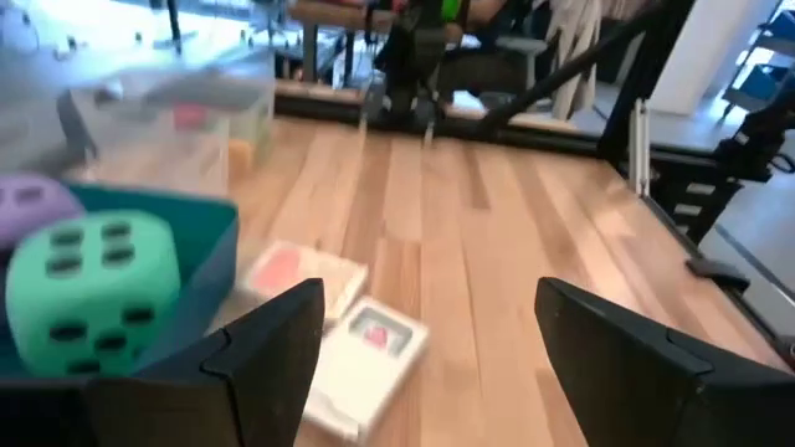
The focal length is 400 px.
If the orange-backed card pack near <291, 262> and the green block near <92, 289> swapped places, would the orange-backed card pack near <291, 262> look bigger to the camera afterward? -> Yes
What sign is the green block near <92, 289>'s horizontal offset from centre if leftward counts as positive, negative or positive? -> Positive
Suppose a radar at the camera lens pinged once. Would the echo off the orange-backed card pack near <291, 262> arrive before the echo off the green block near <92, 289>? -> No
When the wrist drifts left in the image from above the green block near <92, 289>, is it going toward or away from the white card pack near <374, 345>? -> Away from
